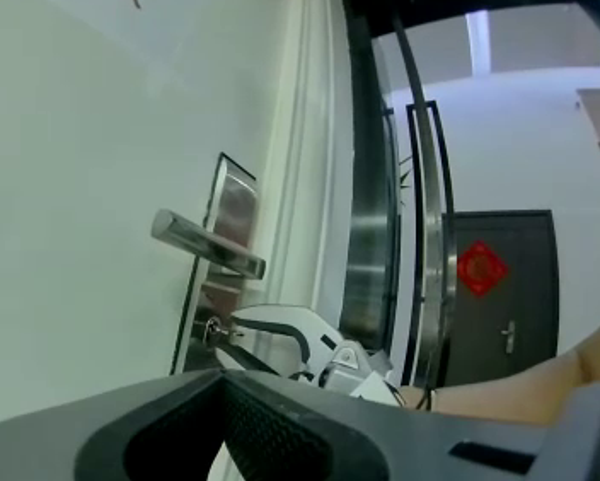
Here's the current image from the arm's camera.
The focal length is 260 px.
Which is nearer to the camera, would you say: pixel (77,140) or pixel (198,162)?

pixel (77,140)

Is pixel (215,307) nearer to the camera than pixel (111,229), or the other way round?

pixel (111,229)

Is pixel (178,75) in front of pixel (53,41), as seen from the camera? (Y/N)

N

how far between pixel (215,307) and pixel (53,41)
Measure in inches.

11.8

